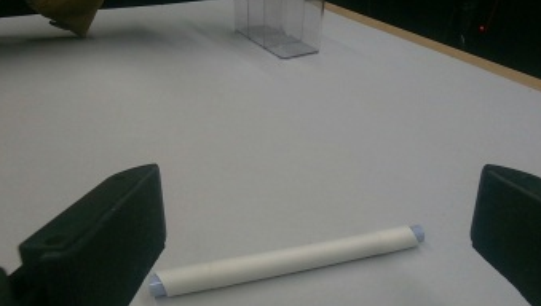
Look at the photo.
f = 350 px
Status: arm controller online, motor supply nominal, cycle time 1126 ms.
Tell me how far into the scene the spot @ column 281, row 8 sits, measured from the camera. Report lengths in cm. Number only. 39.7
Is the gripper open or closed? Open.
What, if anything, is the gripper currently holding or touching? Nothing.
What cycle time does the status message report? The reported cycle time is 1126 ms.
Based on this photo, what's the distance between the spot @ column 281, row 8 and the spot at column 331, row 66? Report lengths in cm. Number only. 8.7
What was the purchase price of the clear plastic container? The price of the container cannot be determined from the photo.
